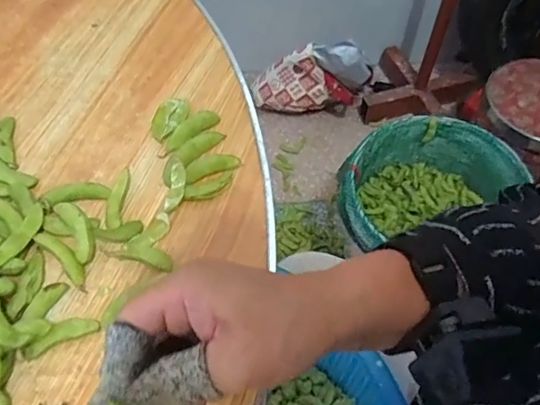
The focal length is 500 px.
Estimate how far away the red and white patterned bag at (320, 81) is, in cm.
131.2
